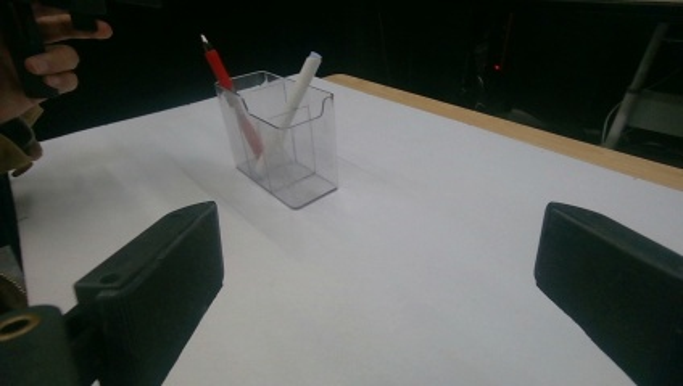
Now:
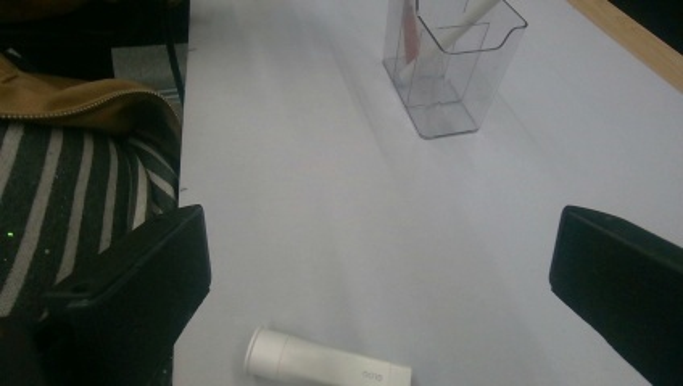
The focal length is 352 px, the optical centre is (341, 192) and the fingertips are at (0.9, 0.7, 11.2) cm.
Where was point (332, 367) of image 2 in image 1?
out of view
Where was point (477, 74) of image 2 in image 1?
[319, 151]
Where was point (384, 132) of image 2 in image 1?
[259, 219]
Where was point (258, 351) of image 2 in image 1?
out of view
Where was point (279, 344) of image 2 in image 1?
out of view
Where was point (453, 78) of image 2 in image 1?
[301, 159]
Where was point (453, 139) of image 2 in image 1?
[321, 201]
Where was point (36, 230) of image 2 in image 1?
out of view
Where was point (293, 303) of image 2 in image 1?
out of view
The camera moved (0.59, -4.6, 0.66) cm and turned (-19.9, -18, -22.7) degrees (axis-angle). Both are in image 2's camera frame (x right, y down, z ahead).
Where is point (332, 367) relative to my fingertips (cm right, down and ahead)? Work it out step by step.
Match in image 1: out of view, so can't triangulate
Depth ≈ 18.3 cm
Right of the camera = (x - centre x) · depth / focal length = (332 - 341) · 18.3 / 352 = -0.5 cm
Down from the camera = (y - centre y) · depth / focal length = (367 - 192) · 18.3 / 352 = 9.1 cm
From the fingertips = (right, down, depth) - fingertips = (-0.5, 9.1, 18.3) - (0.9, 0.7, 11.2) = (-1.4, 8.4, 7.1) cm
Is that point where the fingertips would close? no
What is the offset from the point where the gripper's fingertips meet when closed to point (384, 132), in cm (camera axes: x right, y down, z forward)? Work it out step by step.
Match in image 1: (259, 219)
Lens distortion: small
With the camera's turn undone = (259, 219) rotated by (19.9, 18, 22.7) degrees = (389, 85)
Disparity in y = 85 - 132 = -47 px
Pixels from centre = 85 - 192 = -107 px
Depth = (focal length · move down - pixels from centre · move ahead) / disparity = (352 · (-4.6) - (-107) · 0.66) / (-47) = (-1619.2 - (-70.62)) / (-47) = -1548.58 / (-47) = 32.9 cm
Right of the camera = (x - centre x) · depth / focal length = (384 - 341) · 32.9 / 352 = 4.0 cm
Down from the camera = (y - centre y) · depth / focal length = (132 - 192) · 32.9 / 352 = -5.6 cm
From the fingertips = (right, down, depth) - fingertips = (4.0, -5.6, 32.9) - (0.9, 0.7, 11.2) = (3.1, -6.3, 21.7) cm
Is that point where the fingertips would close? no
